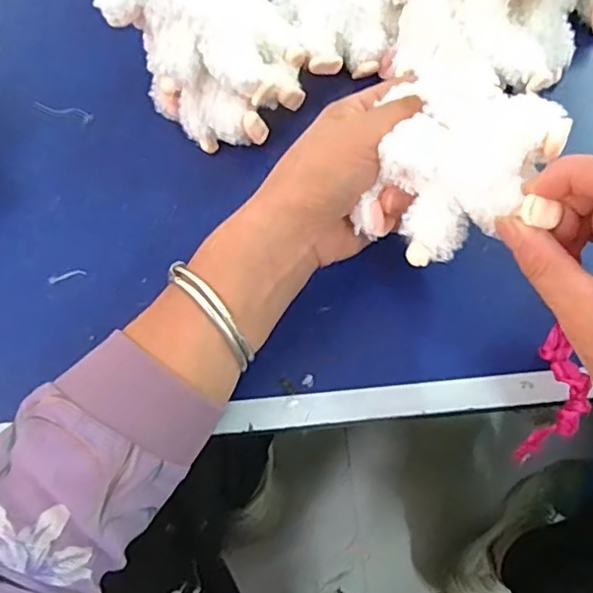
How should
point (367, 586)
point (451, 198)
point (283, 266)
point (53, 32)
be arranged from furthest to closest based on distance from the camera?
point (367, 586), point (53, 32), point (283, 266), point (451, 198)

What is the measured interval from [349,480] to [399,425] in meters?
0.108

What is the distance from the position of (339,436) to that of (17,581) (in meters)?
0.608

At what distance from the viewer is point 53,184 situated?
17.42 inches

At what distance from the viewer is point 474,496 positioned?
2.758ft

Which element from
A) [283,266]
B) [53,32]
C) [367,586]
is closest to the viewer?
[283,266]

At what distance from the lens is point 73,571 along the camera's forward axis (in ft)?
1.019

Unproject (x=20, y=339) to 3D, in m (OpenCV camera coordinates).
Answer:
(-0.175, 0.028, 0.414)

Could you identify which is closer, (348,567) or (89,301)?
(89,301)

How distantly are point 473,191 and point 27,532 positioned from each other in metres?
0.270

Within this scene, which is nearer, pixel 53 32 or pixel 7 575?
pixel 7 575

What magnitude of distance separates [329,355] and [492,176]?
155 millimetres

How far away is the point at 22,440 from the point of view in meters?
0.316

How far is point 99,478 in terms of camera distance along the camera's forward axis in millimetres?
309

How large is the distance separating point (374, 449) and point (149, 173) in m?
0.575

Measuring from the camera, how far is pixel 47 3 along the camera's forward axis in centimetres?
51.0

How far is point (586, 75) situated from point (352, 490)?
2.082ft

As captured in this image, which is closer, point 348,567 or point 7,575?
point 7,575

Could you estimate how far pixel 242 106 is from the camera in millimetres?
403

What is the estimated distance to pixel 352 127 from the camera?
31.4 cm

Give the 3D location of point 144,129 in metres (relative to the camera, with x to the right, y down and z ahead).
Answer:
(-0.105, -0.119, 0.447)

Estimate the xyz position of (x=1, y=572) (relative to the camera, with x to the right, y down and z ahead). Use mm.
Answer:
(-132, 126, 292)

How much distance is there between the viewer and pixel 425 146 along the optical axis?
298mm
